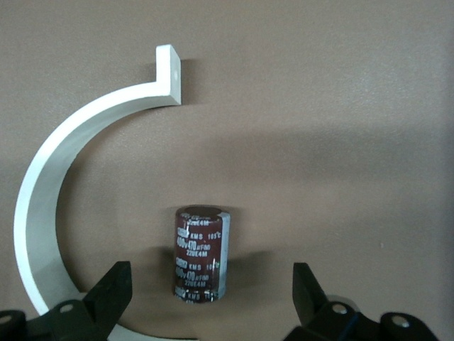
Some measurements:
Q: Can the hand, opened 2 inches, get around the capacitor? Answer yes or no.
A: yes
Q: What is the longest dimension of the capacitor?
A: close to 2.0 inches
